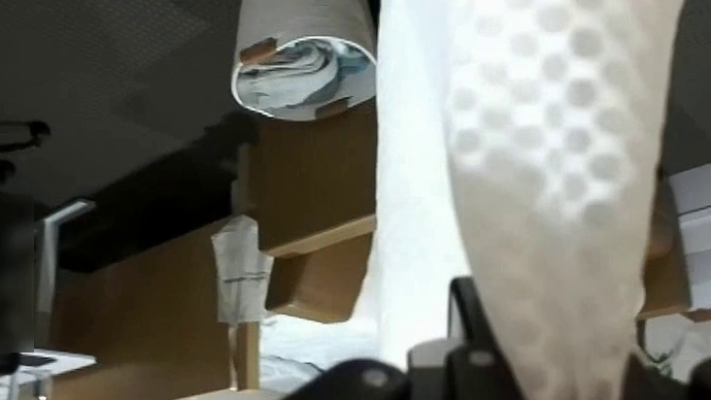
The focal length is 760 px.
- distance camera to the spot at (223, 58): 2454 mm
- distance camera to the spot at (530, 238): 130 mm
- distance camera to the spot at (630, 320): 127 mm
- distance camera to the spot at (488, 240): 132 mm
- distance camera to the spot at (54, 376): 3328 mm
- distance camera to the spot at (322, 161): 2236 mm
